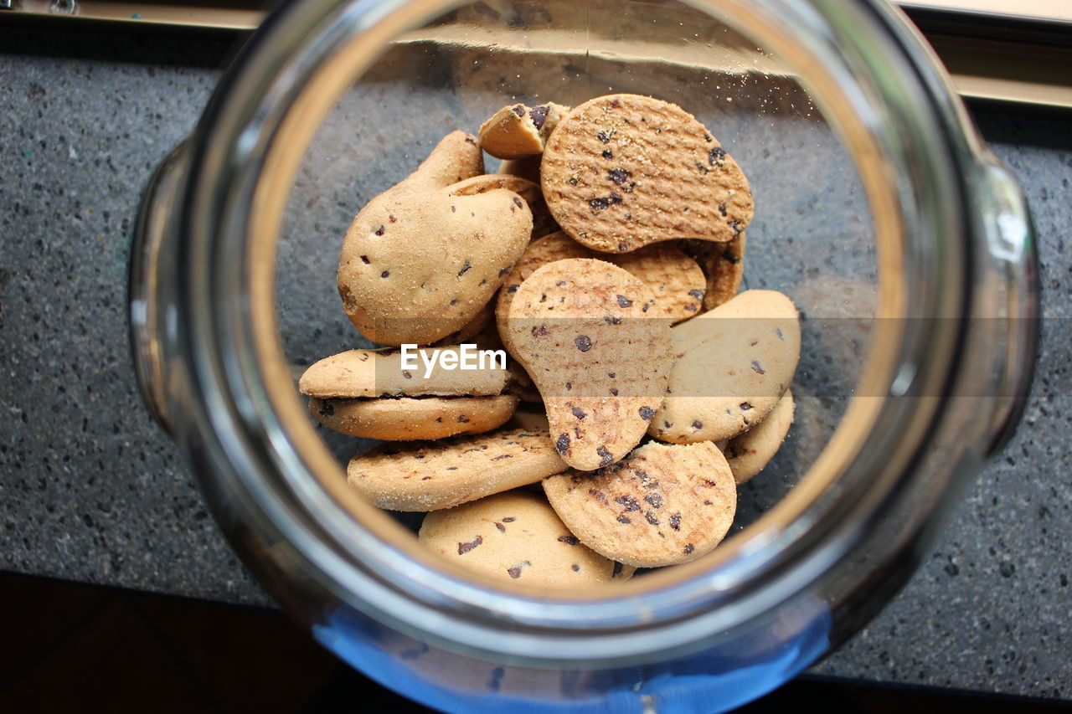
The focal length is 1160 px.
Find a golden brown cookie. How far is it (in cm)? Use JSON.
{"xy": [454, 470], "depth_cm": 34.9}
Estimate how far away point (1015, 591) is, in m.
0.45
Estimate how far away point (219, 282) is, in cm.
30.7
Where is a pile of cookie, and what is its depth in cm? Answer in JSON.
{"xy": [574, 343], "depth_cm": 37.2}
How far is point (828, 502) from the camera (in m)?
0.31
